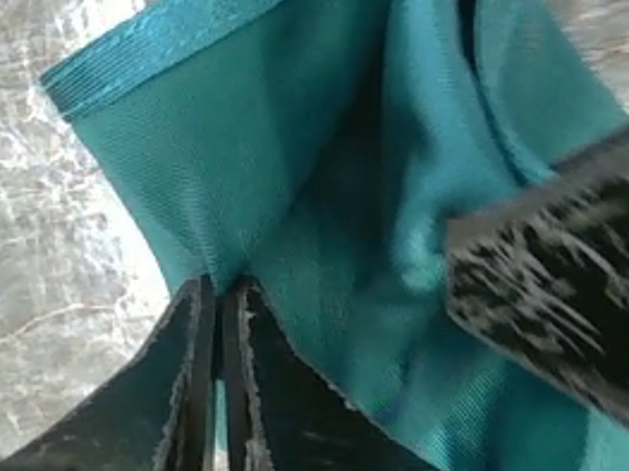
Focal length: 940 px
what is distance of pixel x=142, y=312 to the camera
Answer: 183 mm or so.
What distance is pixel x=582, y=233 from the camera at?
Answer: I'd estimate 90 mm.
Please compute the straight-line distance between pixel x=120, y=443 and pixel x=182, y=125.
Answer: roughly 62 mm
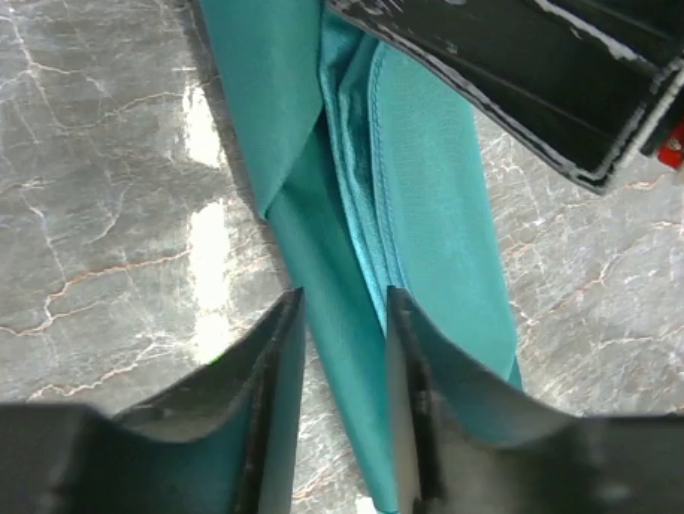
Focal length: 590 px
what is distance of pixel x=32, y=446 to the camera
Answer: 33 mm or so.
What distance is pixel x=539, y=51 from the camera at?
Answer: I'd estimate 114 mm.
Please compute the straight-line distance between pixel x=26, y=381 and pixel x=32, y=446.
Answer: roughly 171 mm
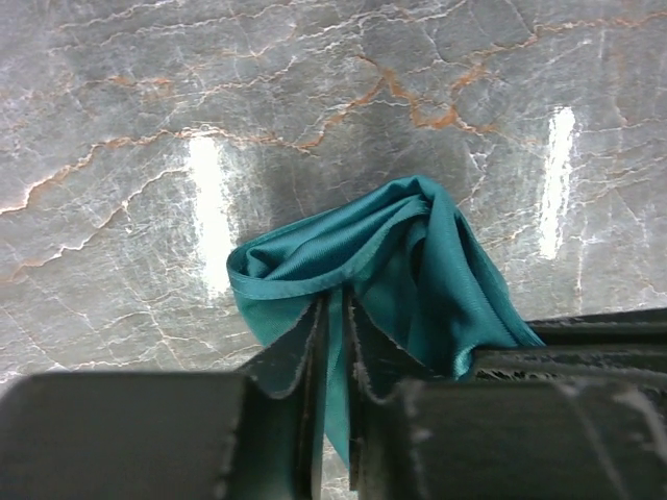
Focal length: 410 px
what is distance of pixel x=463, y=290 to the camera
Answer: 103 mm or so.
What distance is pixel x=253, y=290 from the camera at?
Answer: I'd estimate 137 mm.
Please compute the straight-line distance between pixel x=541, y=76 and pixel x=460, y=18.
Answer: roughly 36 mm
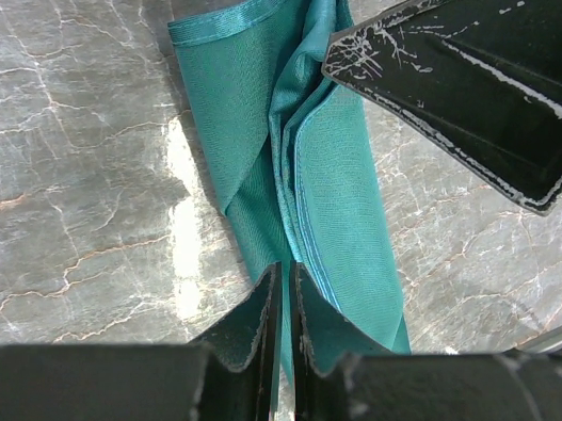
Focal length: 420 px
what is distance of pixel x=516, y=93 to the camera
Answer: 108 mm or so.
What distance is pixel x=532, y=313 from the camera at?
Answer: I'd estimate 393 mm.
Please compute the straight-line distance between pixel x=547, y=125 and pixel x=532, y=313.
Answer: roughly 358 mm
